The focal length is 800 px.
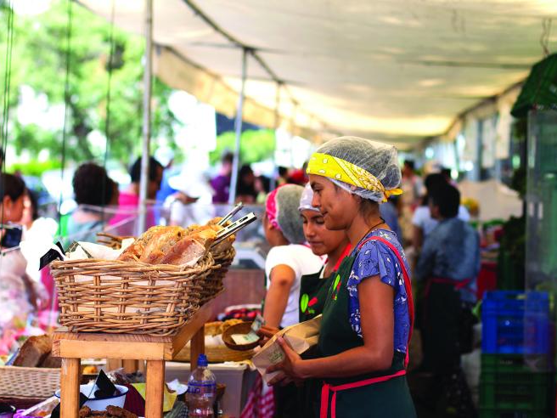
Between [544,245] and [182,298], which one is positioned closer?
[182,298]

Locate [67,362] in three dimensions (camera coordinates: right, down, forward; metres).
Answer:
(-0.63, 0.46, 2.39)

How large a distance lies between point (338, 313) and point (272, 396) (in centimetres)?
163

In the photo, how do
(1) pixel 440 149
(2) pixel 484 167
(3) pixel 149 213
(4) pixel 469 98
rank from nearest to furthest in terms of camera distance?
(3) pixel 149 213
(4) pixel 469 98
(2) pixel 484 167
(1) pixel 440 149

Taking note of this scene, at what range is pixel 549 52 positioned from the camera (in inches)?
283

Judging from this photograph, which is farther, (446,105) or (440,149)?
(440,149)

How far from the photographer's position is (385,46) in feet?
25.0

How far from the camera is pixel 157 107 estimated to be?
106 feet

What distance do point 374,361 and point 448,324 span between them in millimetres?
4552

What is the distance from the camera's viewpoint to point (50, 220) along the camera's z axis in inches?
209

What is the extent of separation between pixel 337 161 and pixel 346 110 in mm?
13293

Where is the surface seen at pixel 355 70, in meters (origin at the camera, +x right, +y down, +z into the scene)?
(0.94, -1.70, 9.82)

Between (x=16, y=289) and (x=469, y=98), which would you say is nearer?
(x=16, y=289)

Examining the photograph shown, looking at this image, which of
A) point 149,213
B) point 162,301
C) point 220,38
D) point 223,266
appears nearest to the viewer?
point 162,301

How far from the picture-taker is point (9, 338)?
4.01 metres

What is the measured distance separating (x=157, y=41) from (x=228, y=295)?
10.9 feet

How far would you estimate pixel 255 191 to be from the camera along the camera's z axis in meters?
13.0

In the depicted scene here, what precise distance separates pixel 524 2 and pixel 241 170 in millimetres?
7984

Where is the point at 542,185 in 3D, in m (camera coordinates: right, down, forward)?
(1.79, -0.16, 5.45)

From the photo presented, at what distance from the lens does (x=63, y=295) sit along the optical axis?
7.68 ft

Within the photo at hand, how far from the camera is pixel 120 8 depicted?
6697 mm

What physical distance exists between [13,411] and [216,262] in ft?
2.91

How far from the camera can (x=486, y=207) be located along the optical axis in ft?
41.5
